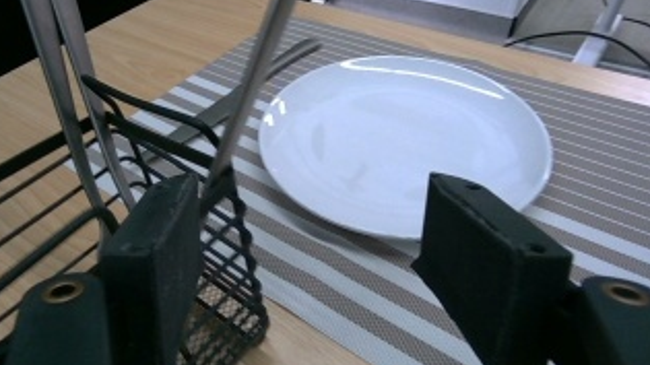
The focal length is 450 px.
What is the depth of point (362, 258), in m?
0.27
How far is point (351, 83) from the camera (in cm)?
38.6
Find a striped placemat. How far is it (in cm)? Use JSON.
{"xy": [622, 207], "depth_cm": 27.9}
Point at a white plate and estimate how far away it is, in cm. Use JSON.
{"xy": [378, 120], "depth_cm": 35.4}
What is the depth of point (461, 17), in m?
1.68
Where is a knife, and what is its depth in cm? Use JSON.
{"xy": [302, 46], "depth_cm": 44.8}
